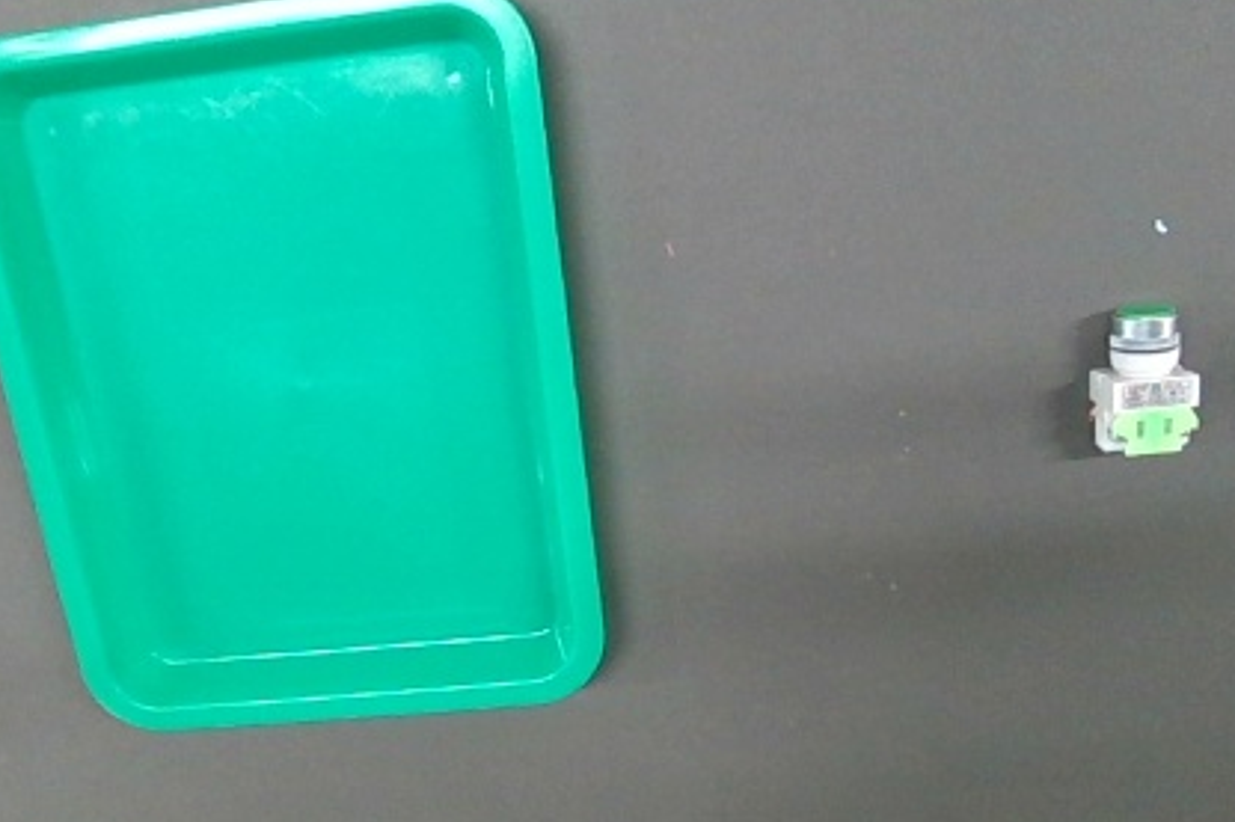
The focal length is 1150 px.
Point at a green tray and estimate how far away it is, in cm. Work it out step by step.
Position in the image: (262, 224)
Edges: (226, 6), (312, 716)
Apparent size = sqrt((312 - 226)**2 + (716 - 6)**2) = 715 px
Actual size ~ 33.0 cm
Depth = focal length * actual size / apparent size = 1150 * 33.0 / 715 = 53.1 cm
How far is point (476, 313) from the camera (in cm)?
53.2
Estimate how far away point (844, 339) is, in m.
0.53
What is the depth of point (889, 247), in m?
0.51
